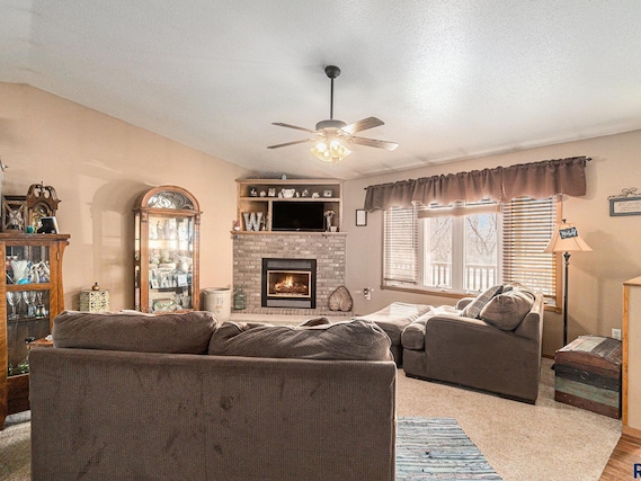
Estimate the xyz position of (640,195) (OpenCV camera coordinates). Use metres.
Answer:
(3.07, -0.43, 3.56)

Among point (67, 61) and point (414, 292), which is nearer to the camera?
point (67, 61)

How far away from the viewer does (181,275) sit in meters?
5.35

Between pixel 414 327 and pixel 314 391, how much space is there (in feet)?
7.38

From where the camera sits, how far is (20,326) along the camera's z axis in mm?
3255

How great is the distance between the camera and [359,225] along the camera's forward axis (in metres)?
6.18

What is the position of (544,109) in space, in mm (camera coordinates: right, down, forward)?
(2040, -1188, 3377)

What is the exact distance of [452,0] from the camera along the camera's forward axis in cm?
213

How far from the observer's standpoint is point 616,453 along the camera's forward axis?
2313mm

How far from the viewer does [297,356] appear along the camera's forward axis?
5.41 feet

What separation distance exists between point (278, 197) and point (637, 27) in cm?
491

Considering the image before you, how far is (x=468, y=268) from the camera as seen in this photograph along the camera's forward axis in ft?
16.4

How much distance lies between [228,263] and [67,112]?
3.01m

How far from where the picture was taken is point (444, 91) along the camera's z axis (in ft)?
10.6

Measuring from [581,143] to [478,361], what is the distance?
261 centimetres

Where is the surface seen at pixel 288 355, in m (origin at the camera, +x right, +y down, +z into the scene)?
(-0.14, 0.51, 1.66)

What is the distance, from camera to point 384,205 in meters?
5.76

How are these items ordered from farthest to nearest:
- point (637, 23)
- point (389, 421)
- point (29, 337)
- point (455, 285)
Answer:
1. point (455, 285)
2. point (29, 337)
3. point (637, 23)
4. point (389, 421)

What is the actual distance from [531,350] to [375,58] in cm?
260

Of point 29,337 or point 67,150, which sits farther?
point 67,150

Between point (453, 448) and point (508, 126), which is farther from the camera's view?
point (508, 126)

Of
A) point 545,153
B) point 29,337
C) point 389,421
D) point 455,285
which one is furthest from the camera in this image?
point 455,285

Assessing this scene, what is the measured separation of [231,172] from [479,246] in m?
4.06
